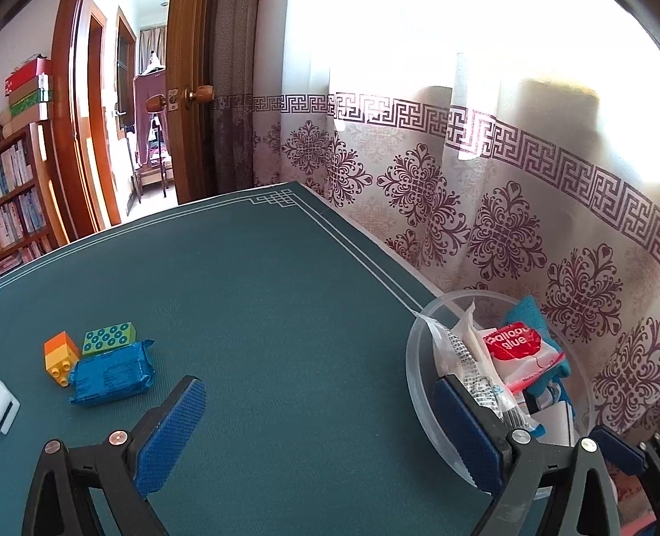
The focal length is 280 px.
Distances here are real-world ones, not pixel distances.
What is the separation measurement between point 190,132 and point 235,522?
32.62 inches

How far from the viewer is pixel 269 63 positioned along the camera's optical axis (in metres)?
0.618

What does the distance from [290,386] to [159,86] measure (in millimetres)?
2774

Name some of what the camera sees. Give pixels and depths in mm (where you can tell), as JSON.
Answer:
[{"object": "patterned curtain", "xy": [500, 205], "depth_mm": 311}, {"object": "clear plastic bowl", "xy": [415, 386]}, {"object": "orange brick", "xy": [60, 357]}, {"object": "red balloon-glue packet", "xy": [512, 345], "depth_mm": 185}, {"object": "wooden door", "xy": [193, 92], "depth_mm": 563}, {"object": "blue packet", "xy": [114, 379], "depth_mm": 166}]

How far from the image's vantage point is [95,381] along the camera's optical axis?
0.158 m

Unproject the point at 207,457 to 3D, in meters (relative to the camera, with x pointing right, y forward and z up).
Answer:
(-0.089, 0.153, -0.135)

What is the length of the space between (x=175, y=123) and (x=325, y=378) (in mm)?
674

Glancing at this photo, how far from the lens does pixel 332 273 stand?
1.101ft

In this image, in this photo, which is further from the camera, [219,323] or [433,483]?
[219,323]

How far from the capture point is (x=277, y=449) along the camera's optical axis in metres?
0.167

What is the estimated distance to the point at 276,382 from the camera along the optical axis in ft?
0.700

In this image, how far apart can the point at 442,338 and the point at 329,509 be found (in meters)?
0.147

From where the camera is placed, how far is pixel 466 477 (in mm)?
128

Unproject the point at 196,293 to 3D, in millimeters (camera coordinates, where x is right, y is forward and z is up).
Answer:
(-150, 287, -26)

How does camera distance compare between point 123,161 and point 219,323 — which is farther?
point 123,161

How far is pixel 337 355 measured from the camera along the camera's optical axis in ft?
0.794

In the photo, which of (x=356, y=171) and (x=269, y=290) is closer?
(x=269, y=290)

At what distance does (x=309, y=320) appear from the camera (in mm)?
272
